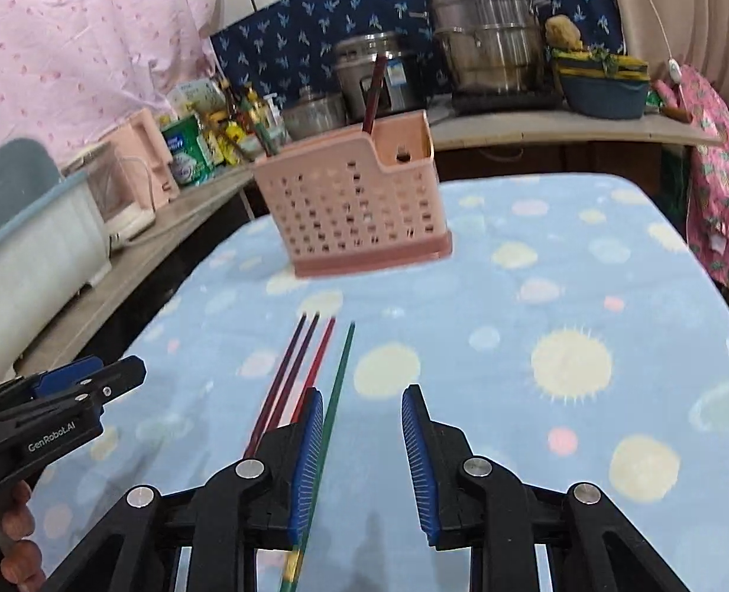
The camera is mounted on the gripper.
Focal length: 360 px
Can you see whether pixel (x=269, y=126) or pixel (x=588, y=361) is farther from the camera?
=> pixel (x=269, y=126)
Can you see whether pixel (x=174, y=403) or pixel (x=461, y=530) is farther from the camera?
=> pixel (x=174, y=403)
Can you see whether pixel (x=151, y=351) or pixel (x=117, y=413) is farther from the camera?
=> pixel (x=151, y=351)
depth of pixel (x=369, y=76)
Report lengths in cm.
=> approx. 86.5cm
